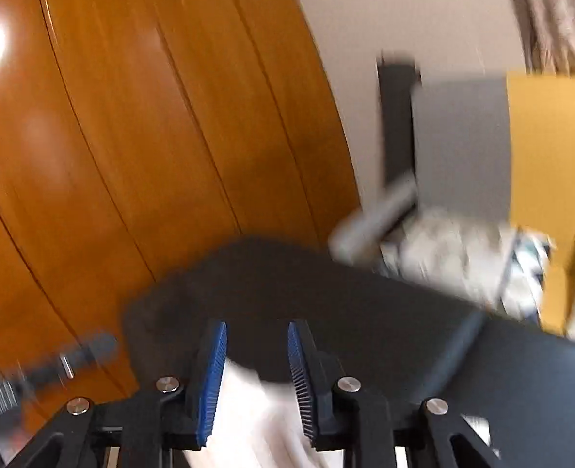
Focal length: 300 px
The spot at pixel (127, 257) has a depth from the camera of 0.874 m.
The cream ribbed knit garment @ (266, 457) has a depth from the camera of 0.322 m.
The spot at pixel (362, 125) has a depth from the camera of 1.339 m.
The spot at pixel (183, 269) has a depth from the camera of 0.920 m.
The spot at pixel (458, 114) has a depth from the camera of 0.801 m.
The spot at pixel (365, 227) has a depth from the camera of 0.835 m.
